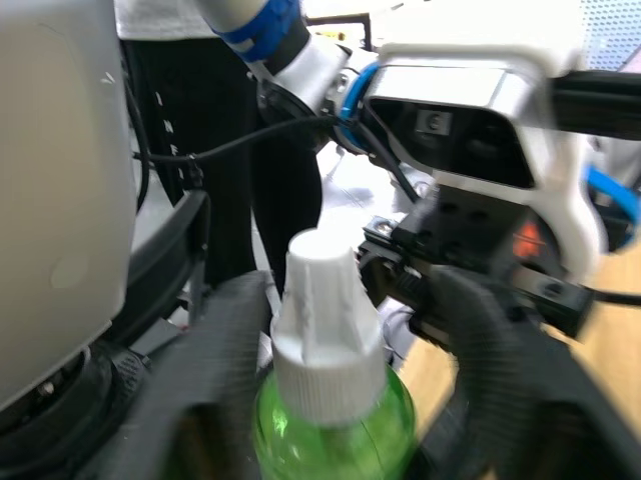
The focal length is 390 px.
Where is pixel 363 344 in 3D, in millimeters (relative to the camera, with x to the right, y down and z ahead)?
(9, 24, 87)

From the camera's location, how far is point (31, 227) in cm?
17.6

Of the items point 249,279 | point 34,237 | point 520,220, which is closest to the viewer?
point 249,279

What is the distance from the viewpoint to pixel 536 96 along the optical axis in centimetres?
9.3

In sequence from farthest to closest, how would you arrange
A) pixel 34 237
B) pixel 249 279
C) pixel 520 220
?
pixel 34 237
pixel 520 220
pixel 249 279

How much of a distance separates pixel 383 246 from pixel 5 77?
0.16 metres

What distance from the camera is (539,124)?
0.10 metres

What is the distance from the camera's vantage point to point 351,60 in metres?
0.28

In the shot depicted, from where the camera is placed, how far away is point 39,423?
0.719 feet

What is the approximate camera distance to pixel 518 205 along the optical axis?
134mm

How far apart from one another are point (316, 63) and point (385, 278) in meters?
0.19

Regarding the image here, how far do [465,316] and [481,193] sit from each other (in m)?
0.07

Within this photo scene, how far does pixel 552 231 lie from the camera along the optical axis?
14.0 centimetres

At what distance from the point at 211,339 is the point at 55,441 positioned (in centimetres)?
23.5

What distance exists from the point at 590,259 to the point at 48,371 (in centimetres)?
27.8

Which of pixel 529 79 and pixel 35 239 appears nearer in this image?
pixel 529 79

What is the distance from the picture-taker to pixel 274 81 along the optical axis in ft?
0.92

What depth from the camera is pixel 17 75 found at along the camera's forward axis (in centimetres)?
15.4

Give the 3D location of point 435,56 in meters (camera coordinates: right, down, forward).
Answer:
(0.031, -0.049, 0.104)

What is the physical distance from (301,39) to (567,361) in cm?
27.2

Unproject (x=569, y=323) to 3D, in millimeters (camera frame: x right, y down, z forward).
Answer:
(73, 25, 114)

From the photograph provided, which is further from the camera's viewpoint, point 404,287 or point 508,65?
point 404,287
